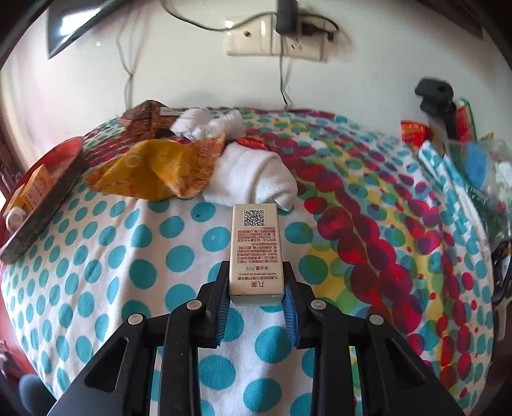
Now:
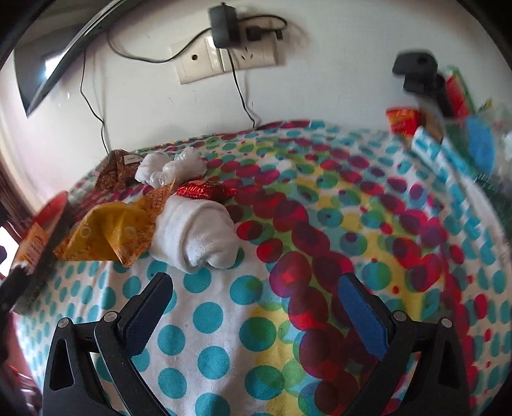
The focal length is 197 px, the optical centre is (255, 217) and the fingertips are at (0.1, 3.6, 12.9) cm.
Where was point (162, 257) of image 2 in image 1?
[221, 195]
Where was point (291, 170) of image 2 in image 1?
[325, 149]
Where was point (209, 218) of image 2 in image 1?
[278, 165]
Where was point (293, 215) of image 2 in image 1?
[334, 181]
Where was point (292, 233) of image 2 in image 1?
[335, 193]
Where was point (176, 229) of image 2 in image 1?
[247, 169]
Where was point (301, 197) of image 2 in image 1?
[337, 171]
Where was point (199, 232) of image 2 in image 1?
[272, 174]
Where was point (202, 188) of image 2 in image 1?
[261, 143]
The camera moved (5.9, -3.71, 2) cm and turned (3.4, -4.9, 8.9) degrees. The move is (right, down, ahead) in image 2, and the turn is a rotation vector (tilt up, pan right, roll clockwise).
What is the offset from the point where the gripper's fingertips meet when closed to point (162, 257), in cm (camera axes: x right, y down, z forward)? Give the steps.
Same point in image 1: (221, 195)
Lens distortion: too large to triangulate
Depth ≈ 14.4 cm
Right of the camera ≈ -7.5 cm
Down from the camera ≈ 3.2 cm
Offset = (right, down, depth) − fingertips = (-7.5, 3.2, 14.4) − (0.1, 3.6, 12.9) = (-7.6, -0.4, 1.5) cm
Would the fingertips close on that exact spot? no
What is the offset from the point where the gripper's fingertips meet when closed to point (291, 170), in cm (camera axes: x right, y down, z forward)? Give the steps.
Same point in image 1: (325, 149)
Lens distortion: too large to triangulate
Depth ≈ 21.4 cm
Right of the camera = (x − centre x) × depth / focal length = (291 − 255) × 21.4 / 197 = 3.9 cm
Down from the camera = (y − centre y) × depth / focal length = (170 − 217) × 21.4 / 197 = -5.1 cm
Offset = (right, down, depth) − fingertips = (3.9, -5.1, 21.4) − (0.1, 3.6, 12.9) = (3.8, -8.7, 8.5) cm
Would the fingertips close on that exact spot? no
